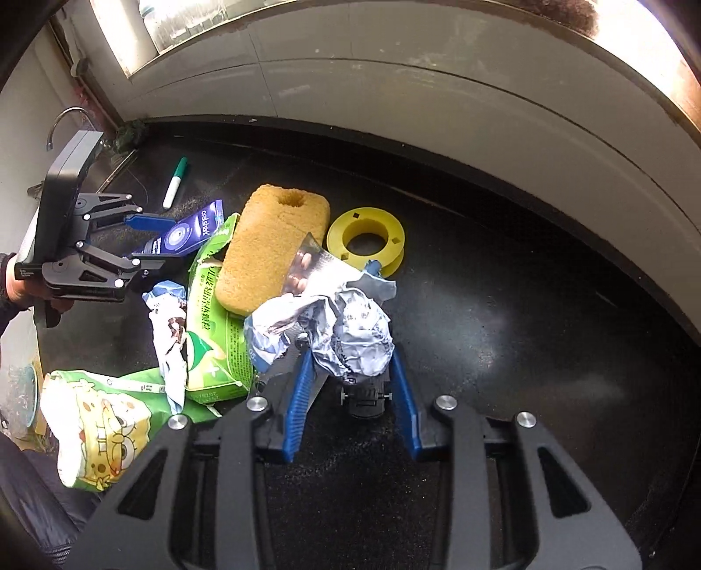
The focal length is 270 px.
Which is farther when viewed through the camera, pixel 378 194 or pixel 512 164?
pixel 378 194

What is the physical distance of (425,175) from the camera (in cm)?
20.2

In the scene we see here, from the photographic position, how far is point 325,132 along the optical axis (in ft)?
0.74

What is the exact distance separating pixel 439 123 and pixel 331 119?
4.19 inches

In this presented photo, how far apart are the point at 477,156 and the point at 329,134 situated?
0.442 ft

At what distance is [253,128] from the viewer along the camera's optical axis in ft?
0.86

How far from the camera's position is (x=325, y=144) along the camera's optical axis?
234 millimetres

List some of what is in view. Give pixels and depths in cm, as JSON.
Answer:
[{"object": "crumpled foil wad", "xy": [351, 333], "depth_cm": 11.2}]

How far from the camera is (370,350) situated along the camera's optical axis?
4.44 inches

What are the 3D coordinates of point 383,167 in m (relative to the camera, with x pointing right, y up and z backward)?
(0.027, 0.106, -0.221)

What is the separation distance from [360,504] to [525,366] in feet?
0.47

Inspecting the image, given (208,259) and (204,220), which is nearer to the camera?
(208,259)

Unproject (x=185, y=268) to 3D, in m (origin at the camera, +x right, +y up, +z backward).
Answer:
(-0.161, 0.018, -0.225)

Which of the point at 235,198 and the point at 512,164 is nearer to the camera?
the point at 512,164

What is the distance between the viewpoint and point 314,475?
0.14 metres

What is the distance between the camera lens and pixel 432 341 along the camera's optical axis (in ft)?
0.57

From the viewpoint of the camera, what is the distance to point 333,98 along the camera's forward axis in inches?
7.70

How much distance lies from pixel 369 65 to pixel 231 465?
234mm
